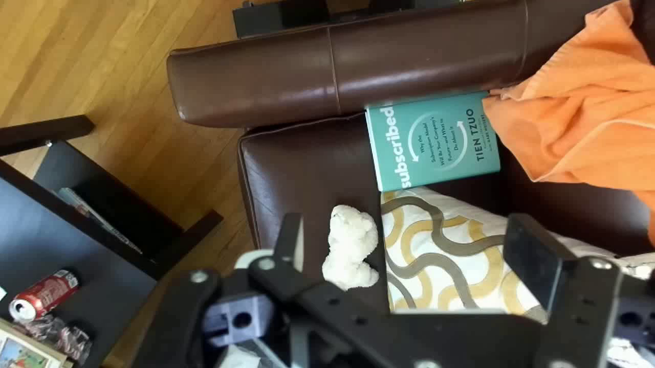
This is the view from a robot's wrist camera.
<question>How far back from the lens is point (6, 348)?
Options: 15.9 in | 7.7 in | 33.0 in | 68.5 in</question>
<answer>33.0 in</answer>
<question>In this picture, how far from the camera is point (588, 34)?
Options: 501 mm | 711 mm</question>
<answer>501 mm</answer>
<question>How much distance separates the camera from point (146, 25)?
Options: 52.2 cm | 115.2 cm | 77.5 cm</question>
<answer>115.2 cm</answer>
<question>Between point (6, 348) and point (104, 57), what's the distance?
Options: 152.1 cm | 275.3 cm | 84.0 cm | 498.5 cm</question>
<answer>84.0 cm</answer>
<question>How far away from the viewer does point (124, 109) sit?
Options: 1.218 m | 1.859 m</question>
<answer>1.218 m</answer>
